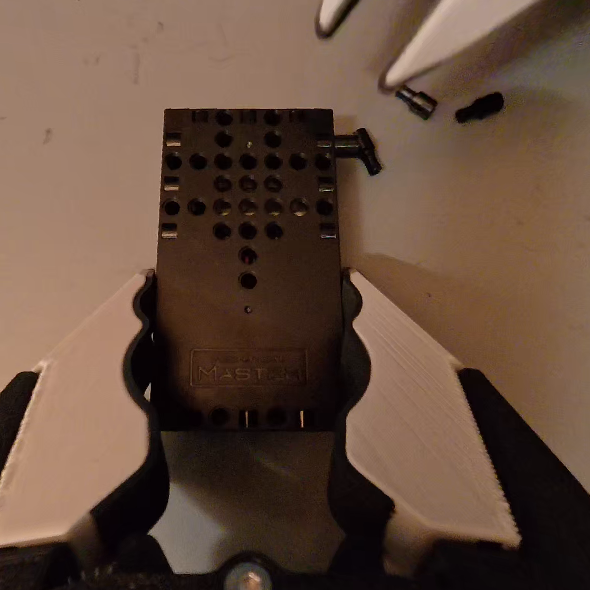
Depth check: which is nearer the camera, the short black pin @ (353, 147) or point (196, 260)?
point (196, 260)

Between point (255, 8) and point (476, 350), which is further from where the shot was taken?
point (255, 8)

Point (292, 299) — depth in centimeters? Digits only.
12.9

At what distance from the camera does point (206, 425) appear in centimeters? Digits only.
11.6

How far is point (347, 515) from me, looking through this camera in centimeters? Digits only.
7.6

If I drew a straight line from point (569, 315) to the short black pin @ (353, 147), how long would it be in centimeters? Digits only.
9.8

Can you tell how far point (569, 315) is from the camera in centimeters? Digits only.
16.3

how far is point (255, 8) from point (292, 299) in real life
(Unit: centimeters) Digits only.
13.6

